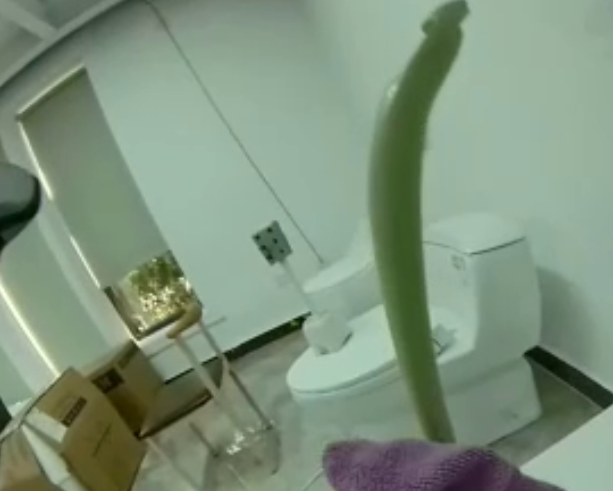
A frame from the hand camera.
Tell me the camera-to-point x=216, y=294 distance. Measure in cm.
265 centimetres

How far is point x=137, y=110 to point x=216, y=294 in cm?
145 centimetres

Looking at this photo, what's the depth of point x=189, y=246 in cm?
261 centimetres

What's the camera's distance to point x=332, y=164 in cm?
252 centimetres

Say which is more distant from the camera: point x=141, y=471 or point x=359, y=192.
point x=359, y=192

